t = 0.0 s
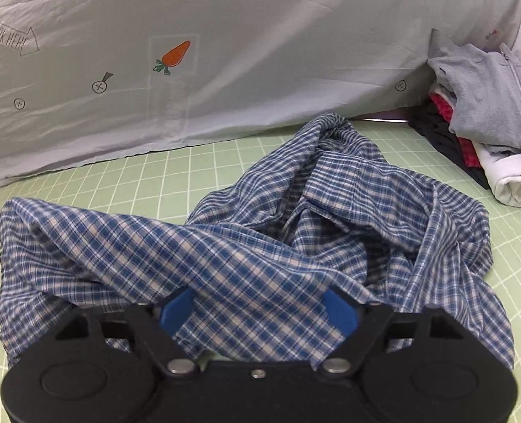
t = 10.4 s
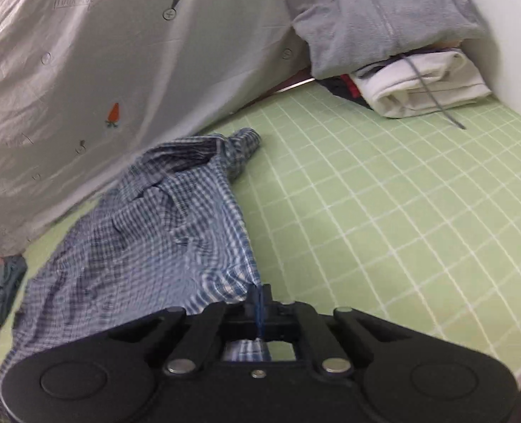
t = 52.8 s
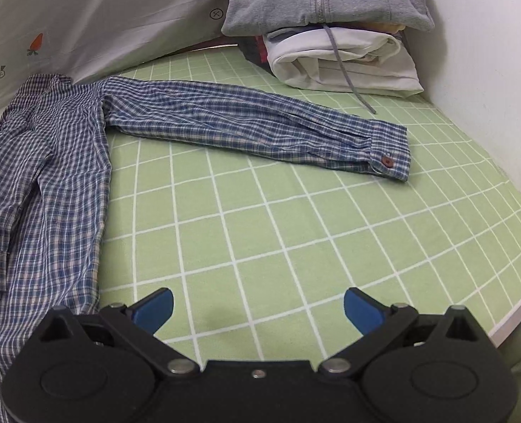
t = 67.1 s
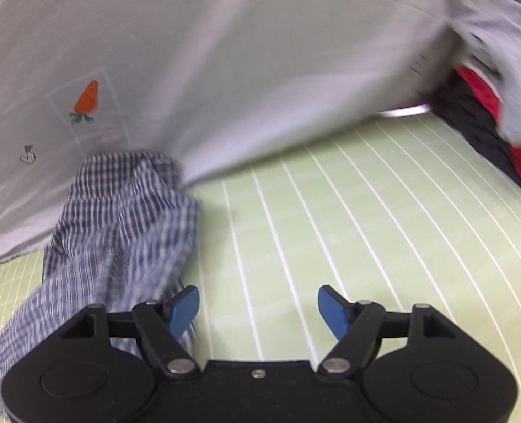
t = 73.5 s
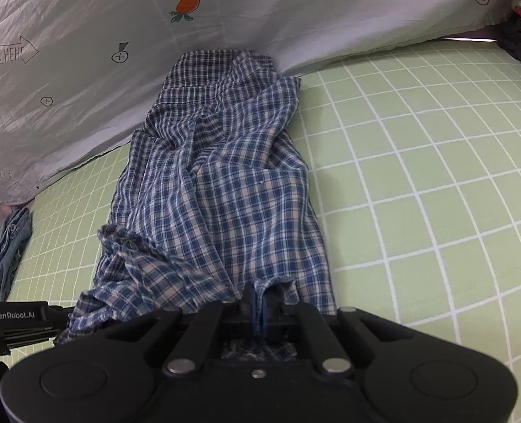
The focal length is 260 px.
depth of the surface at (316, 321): 8.0 cm
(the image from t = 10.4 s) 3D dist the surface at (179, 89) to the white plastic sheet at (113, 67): 16.0 cm
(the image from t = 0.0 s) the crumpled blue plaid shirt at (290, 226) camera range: 22.5 cm
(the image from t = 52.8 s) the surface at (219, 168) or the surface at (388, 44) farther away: The surface at (388, 44)
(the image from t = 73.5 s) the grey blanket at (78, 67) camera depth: 29.9 cm
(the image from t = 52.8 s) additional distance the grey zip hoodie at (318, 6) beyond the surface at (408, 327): 21.4 cm
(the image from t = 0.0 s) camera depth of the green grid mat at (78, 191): 34.6 cm
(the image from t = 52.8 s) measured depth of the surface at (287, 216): 21.3 cm
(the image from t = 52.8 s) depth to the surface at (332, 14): 28.6 cm
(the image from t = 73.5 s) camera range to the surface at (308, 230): 18.1 cm
